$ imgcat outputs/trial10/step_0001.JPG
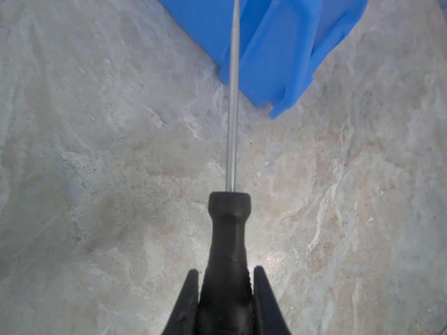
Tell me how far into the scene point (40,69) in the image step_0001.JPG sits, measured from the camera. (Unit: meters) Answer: Its depth is about 0.150m.
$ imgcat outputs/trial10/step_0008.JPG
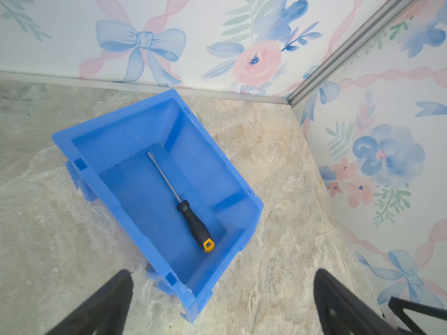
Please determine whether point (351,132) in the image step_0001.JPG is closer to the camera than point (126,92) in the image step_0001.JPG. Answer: No
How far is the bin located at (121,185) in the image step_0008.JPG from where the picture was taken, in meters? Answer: It's 0.274m away.
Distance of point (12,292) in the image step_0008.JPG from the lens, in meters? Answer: Roughly 0.190m.
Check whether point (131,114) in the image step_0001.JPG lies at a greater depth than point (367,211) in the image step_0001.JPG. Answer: No
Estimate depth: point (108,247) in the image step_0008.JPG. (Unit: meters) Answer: It's roughly 0.247m from the lens.
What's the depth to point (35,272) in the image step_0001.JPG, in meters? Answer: That's 0.135m.
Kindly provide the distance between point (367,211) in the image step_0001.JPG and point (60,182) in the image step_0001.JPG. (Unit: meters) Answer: They're about 0.353m apart.
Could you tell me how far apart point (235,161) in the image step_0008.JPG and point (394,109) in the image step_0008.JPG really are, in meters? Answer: It's about 0.417m.
